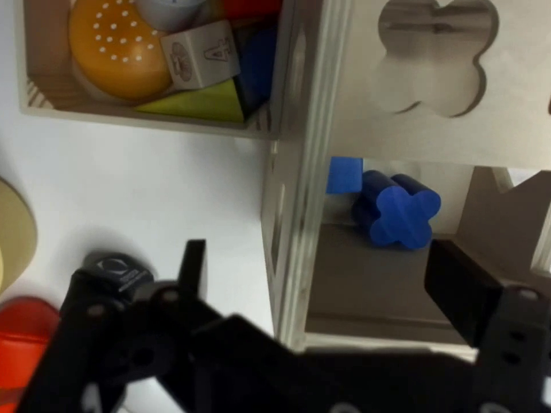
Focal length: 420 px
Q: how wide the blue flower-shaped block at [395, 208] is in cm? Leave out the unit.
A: 4.4
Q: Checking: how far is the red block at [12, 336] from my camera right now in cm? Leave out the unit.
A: 27.5
